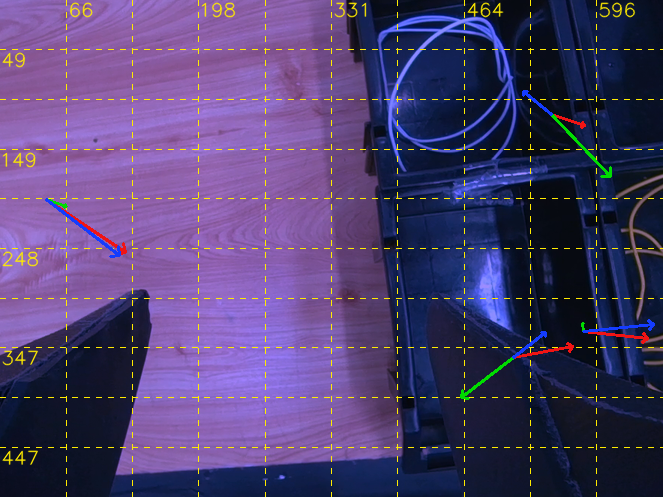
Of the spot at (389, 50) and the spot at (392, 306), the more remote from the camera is the spot at (389, 50).
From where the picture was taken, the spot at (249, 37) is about 38.0 centimetres away.
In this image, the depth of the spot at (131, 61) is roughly 38.2 centimetres.
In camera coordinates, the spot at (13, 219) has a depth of 37.3 centimetres.
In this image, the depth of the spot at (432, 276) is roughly 35.9 centimetres.
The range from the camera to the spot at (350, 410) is 35.4 centimetres.
